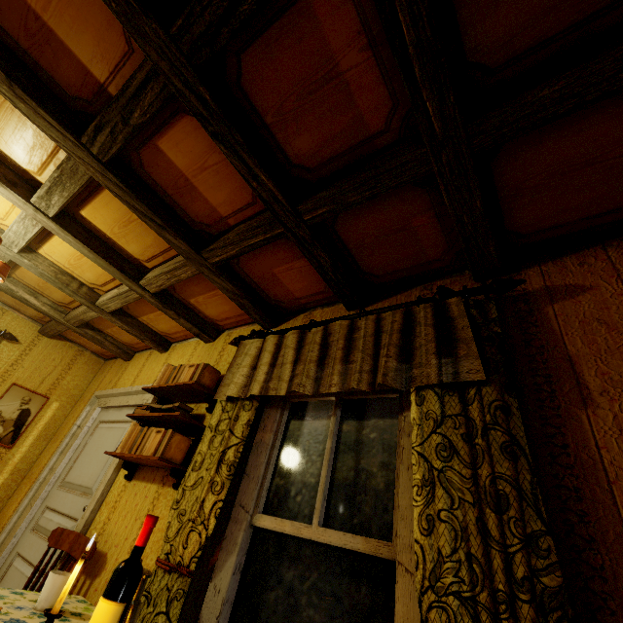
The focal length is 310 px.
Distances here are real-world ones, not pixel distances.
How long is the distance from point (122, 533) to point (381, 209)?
9.09ft

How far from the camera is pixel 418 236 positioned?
1813 mm

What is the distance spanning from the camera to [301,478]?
5.74ft

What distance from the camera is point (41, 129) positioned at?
1654 mm

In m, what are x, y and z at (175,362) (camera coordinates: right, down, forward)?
(-1.45, 0.55, 3.33)

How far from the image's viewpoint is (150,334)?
11.4 ft

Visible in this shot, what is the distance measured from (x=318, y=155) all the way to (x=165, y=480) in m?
2.41

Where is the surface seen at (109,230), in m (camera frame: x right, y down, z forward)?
(-1.52, -0.61, 2.35)

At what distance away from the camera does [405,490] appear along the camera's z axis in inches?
53.6

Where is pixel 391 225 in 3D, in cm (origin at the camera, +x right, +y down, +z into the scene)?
(46, -50, 179)

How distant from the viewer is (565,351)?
135cm

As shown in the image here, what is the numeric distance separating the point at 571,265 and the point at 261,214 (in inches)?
67.1

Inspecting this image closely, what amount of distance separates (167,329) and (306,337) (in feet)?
6.79

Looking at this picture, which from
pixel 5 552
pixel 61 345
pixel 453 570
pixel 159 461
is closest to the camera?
pixel 453 570

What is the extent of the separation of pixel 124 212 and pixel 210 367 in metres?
1.29

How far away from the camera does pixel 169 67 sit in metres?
1.29

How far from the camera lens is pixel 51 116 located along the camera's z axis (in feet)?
5.19

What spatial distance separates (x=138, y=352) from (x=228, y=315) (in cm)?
194

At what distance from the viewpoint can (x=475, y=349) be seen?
4.42 feet

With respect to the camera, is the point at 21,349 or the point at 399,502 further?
the point at 21,349

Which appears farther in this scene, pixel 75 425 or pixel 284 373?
pixel 75 425

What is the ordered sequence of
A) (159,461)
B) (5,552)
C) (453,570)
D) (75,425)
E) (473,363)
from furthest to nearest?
(75,425) > (5,552) > (159,461) > (473,363) > (453,570)
